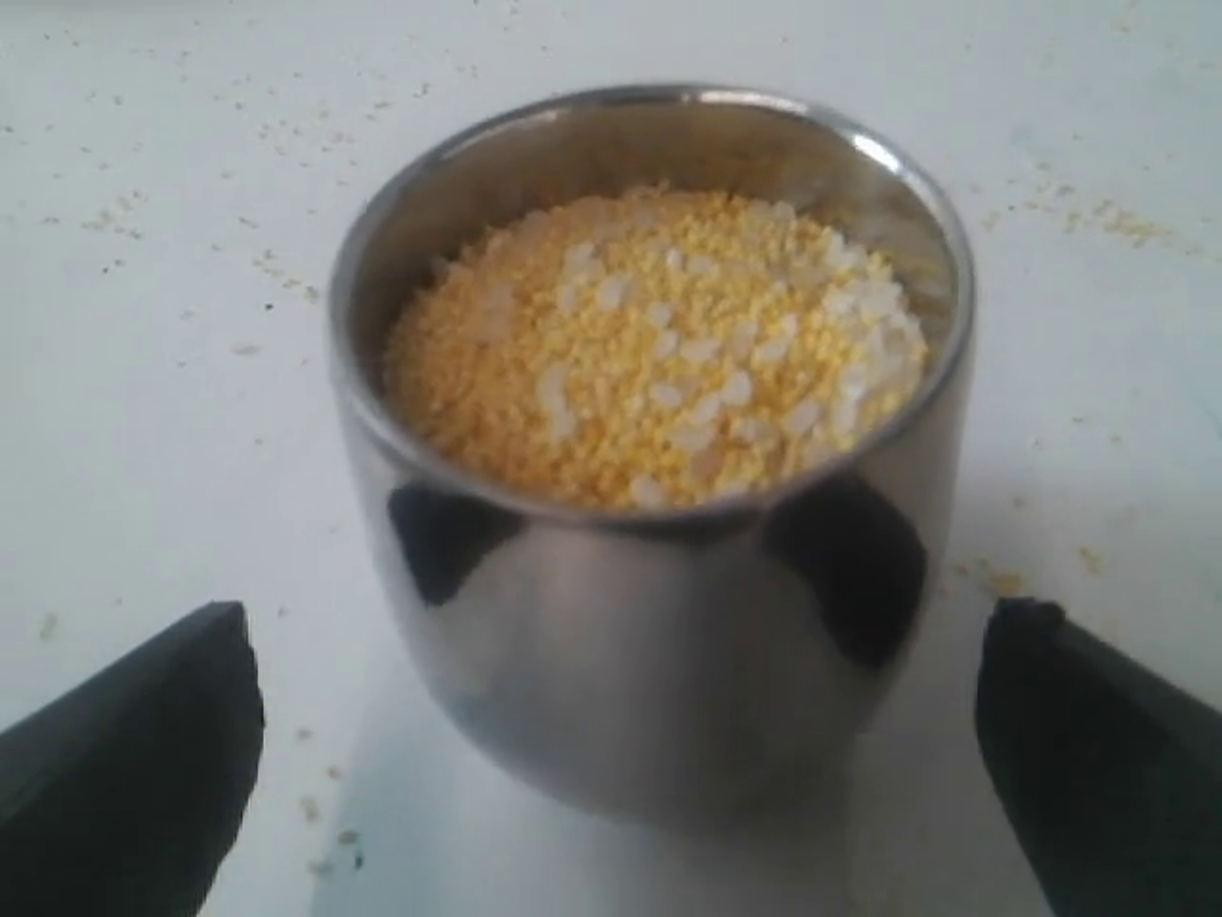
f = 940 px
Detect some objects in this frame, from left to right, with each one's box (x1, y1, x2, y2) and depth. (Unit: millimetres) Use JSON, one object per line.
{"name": "stainless steel cup", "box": [330, 84, 974, 823], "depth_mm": 92}
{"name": "white granule", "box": [537, 363, 567, 415], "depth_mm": 98}
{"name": "white granule", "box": [556, 285, 577, 313], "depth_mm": 108}
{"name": "white granule", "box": [565, 243, 596, 273], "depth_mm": 113}
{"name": "white granule", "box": [596, 273, 632, 309], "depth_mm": 108}
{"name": "white granule", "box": [630, 474, 666, 508], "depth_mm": 90}
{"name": "white granule", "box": [649, 382, 684, 409], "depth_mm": 97}
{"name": "white granule", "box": [655, 331, 680, 359], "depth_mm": 101}
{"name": "white granule", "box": [670, 424, 716, 453], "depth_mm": 93}
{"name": "white granule", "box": [680, 338, 720, 363], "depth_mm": 100}
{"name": "white granule", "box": [689, 392, 722, 424], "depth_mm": 96}
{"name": "white granule", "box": [720, 371, 752, 407], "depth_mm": 97}
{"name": "white granule", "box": [727, 321, 758, 361], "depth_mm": 101}
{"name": "white granule", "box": [756, 336, 790, 363], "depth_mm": 100}
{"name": "white granule", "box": [783, 397, 821, 437], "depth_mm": 95}

